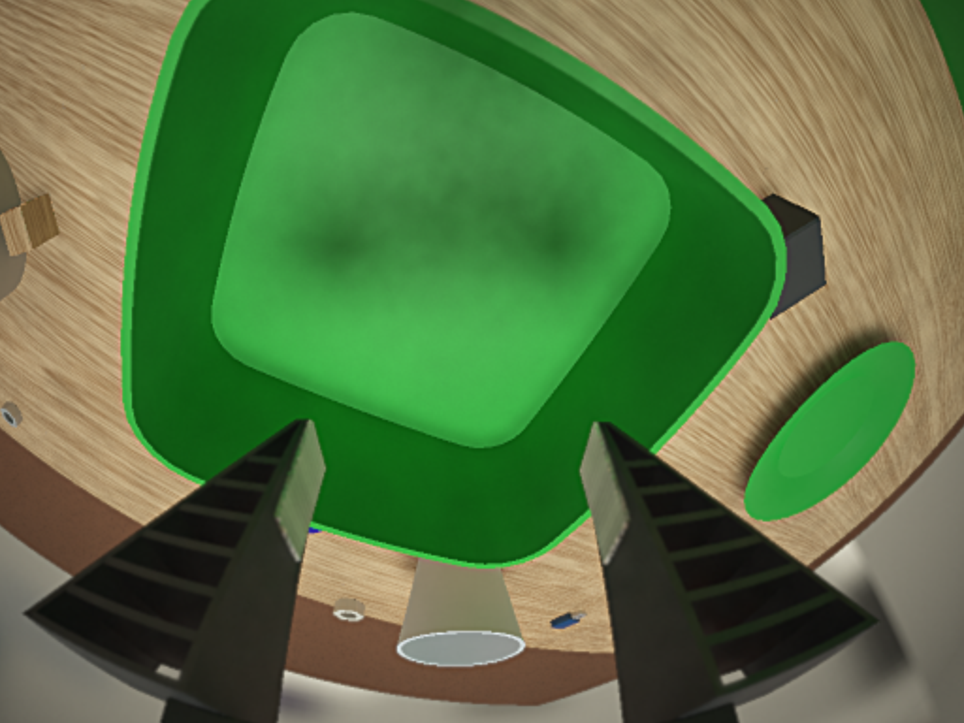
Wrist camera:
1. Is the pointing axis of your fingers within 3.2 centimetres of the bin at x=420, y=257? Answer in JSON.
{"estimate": true}
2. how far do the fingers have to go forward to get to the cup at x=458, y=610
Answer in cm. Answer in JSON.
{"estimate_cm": 4.1}
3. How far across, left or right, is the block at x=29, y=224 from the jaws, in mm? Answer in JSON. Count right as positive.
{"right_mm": -212}
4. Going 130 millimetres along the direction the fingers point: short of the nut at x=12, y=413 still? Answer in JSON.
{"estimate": false}
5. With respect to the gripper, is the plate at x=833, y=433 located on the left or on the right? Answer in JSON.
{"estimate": "right"}
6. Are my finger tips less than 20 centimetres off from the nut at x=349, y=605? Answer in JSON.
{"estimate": false}
